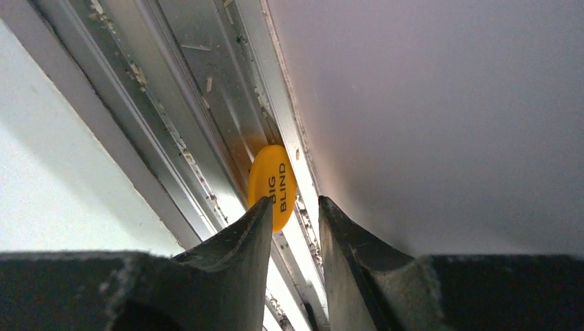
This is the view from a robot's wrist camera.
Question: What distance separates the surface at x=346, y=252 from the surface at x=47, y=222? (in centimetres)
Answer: 10.0 cm

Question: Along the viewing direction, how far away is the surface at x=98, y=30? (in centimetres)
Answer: 9.4 cm

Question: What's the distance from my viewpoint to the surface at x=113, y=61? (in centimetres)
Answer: 10.0 cm

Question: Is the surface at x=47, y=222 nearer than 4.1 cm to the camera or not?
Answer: no

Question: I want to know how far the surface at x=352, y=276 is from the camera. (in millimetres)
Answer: 63 mm

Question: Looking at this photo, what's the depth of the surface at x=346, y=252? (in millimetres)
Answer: 78 mm

